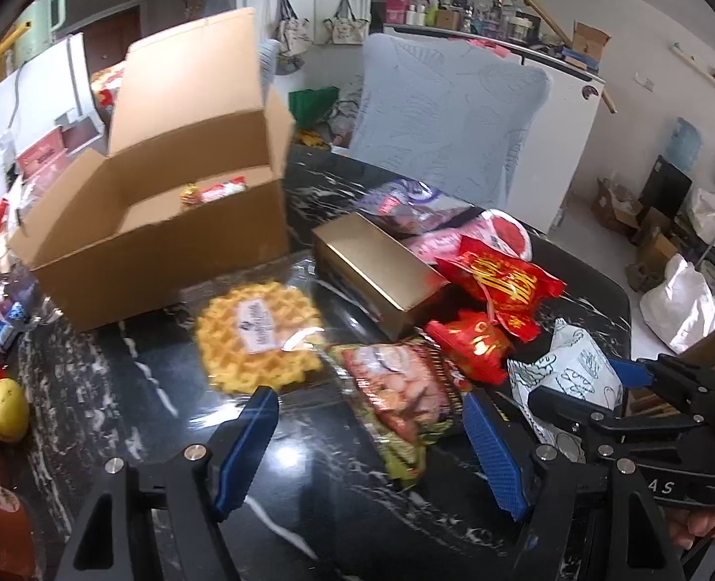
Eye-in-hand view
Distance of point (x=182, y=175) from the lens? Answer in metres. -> 0.350 m
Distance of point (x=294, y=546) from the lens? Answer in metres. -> 0.116 m
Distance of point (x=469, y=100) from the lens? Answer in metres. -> 0.528 m
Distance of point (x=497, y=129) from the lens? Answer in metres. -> 0.520 m
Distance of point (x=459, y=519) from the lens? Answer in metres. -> 0.125 m
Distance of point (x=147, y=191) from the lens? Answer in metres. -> 0.340 m
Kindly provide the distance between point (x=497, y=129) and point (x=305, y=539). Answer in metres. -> 0.695 m
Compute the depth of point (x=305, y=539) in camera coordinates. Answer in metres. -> 0.119 m
